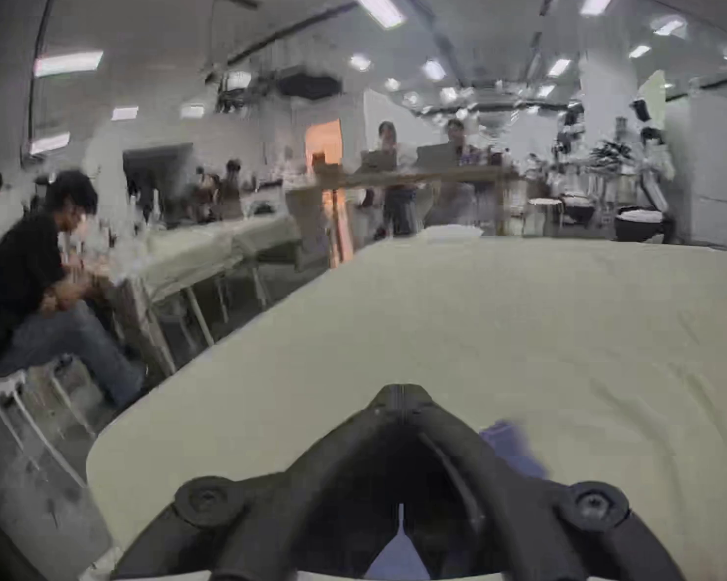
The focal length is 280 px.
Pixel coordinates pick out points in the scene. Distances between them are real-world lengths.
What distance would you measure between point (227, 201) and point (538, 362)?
298.6cm

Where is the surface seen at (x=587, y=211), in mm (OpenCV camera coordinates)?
(2761, -955, 2621)

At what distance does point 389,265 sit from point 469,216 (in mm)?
1878

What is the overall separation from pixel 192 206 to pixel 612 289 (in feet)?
12.142

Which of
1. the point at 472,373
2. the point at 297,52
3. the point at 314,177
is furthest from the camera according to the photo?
the point at 297,52

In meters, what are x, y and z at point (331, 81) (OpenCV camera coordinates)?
(-0.949, -4.969, 5.482)

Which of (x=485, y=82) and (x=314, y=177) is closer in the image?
(x=314, y=177)

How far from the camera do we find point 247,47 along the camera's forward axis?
436.7 cm

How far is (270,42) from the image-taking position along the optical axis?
356.8 centimetres

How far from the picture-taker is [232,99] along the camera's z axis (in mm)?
5458

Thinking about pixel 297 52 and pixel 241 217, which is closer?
pixel 241 217

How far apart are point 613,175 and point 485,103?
5632mm

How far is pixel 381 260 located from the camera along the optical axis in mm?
912

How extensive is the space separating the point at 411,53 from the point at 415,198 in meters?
6.664

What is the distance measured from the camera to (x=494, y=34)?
185.55 inches

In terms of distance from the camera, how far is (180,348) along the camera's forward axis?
1.638 metres

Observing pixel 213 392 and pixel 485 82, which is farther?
pixel 485 82

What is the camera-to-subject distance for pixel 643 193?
5.904ft

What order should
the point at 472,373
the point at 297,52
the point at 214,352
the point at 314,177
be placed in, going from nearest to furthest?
1. the point at 472,373
2. the point at 214,352
3. the point at 314,177
4. the point at 297,52

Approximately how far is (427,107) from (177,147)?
7.117 m

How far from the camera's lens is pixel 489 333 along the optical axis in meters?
0.430

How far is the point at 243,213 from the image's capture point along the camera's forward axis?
247.5 cm

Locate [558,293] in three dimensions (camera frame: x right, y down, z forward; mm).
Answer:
(410, 14, 497)
